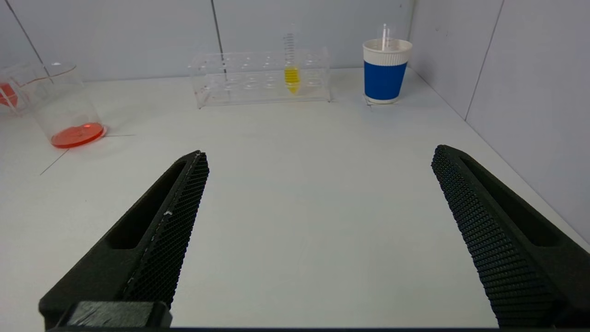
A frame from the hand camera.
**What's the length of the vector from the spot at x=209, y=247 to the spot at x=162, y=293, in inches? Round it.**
8 in

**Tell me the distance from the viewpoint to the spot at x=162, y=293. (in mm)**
80 mm

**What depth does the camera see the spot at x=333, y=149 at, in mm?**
408 mm

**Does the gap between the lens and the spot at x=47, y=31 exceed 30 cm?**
yes

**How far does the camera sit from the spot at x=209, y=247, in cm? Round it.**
28 cm

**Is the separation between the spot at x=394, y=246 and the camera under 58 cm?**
yes

